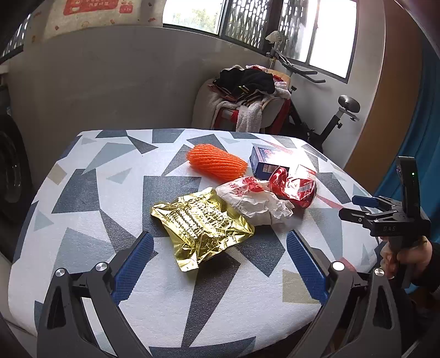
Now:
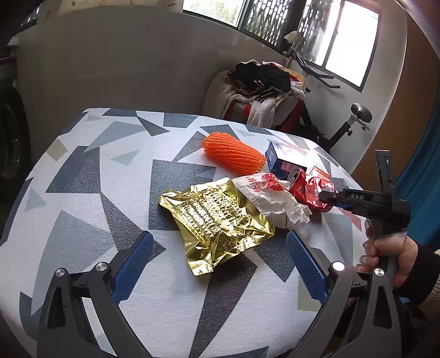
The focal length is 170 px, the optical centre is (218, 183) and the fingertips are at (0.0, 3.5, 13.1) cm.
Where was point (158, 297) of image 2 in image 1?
[154, 294]
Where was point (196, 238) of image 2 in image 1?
[183, 240]
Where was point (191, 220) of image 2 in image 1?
[178, 225]
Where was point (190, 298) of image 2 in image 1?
[181, 293]
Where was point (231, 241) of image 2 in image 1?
[213, 241]
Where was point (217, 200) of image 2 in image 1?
[201, 207]
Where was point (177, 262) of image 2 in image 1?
[168, 263]
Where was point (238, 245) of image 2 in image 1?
[219, 244]
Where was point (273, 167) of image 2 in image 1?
[256, 171]
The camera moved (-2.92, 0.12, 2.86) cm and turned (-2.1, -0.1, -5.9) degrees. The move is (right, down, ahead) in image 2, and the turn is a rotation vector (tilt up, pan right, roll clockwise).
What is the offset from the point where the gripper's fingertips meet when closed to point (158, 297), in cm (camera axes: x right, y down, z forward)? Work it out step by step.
Match in image 1: (154, 294)
Lens distortion: noticeable, but triangulation still works here
Corrected for the turn = (154, 294) rotated by (2.1, 0.1, 5.9) degrees = (145, 278)
Disparity in y = 278 - 297 = -19 px
Pixels from centre = 278 - 183 = 95 px
Depth = (focal length * move down - pixels from centre * move ahead) / disparity = (170 * 0.12 - 95 * 2.86) / (-19) = (20.4 - 271.7) / (-19) = -251.3 / (-19) = 13.2 cm
Right of the camera ≈ -6.0 cm
Down from the camera ≈ 11.3 cm
From the fingertips = (right, down, depth) - fingertips = (-6.0, 11.3, 13.2) - (0.0, 3.5, 13.1) = (-6.0, 7.8, 0.1) cm
Would the fingertips close on that exact spot? no
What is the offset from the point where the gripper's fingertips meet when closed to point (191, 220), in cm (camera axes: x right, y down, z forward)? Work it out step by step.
Match in image 1: (178, 225)
Lens distortion: too large to triangulate
Depth ≈ 20.2 cm
Right of the camera = (x - centre x) * depth / focal length = (191 - 218) * 20.2 / 170 = -3.2 cm
Down from the camera = (y - centre y) * depth / focal length = (220 - 183) * 20.2 / 170 = 4.4 cm
From the fingertips = (right, down, depth) - fingertips = (-3.2, 4.4, 20.2) - (0.0, 3.5, 13.1) = (-3.2, 0.9, 7.1) cm
Would the fingertips close on that exact spot? no
